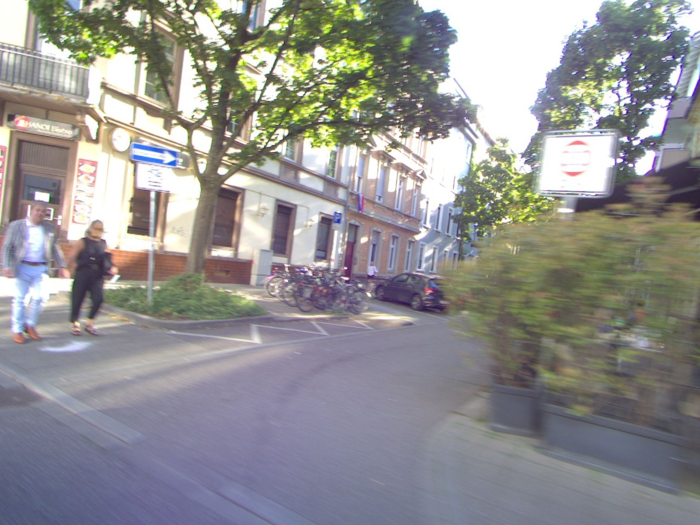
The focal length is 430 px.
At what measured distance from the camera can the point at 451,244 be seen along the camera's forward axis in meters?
36.6

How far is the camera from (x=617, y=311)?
10.7 feet

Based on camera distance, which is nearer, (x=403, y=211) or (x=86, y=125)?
(x=86, y=125)

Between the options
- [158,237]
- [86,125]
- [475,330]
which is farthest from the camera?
[158,237]

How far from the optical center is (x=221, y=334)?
24.7ft

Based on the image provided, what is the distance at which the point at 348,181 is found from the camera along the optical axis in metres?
22.1

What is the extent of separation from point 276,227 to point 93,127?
309 inches

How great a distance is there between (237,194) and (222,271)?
2.78 m

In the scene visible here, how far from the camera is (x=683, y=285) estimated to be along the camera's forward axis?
10.4 feet

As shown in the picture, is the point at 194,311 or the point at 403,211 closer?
the point at 194,311

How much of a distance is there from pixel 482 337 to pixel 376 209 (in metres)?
20.8

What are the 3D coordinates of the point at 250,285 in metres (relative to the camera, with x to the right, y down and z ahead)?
(-3.87, 0.88, 16.75)

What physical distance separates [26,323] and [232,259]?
10481 millimetres

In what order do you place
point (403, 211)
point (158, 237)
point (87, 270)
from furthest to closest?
point (403, 211) > point (158, 237) > point (87, 270)

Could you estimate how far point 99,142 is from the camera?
11.7 metres

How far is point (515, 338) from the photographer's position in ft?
14.1

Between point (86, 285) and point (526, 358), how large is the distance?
5961 mm

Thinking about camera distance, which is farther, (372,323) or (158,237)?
(158,237)

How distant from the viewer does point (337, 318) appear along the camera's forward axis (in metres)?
11.5

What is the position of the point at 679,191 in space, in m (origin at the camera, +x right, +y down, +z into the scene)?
(4.66, -0.96, 6.05)

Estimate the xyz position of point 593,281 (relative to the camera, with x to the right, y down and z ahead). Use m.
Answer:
(2.09, 0.16, 3.67)

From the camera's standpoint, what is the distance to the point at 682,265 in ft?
11.2

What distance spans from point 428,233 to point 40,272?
92.1ft
